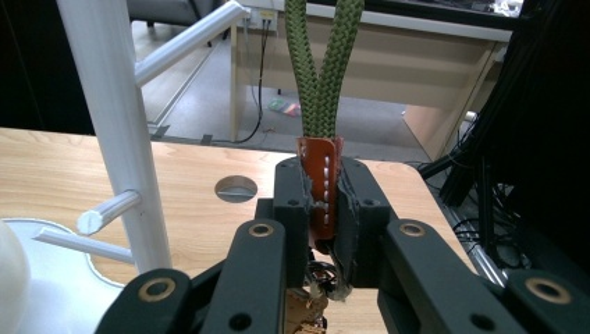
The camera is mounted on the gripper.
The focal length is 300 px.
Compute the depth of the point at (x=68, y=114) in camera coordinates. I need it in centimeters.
128.5
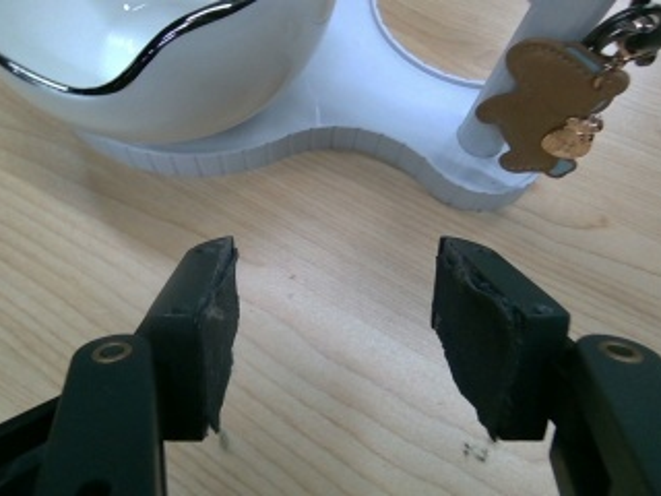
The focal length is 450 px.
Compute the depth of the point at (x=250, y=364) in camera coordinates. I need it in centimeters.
17.0
